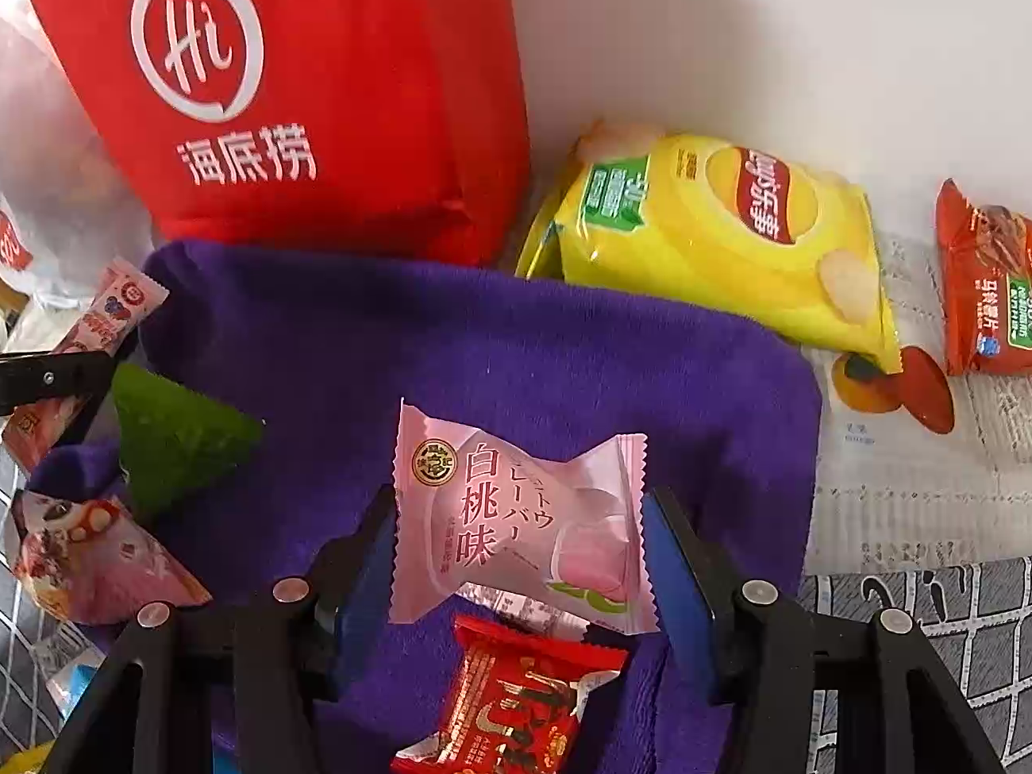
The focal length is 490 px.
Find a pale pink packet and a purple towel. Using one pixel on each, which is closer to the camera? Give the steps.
Pale pink packet: pixel (487, 513), depth ≈ 10.2 cm
Purple towel: pixel (315, 344), depth ≈ 22.2 cm
Depths: 10.2 < 22.2
Closer to the camera: pale pink packet
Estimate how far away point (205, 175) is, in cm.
19.8
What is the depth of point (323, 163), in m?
0.180
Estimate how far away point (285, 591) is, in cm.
7.0
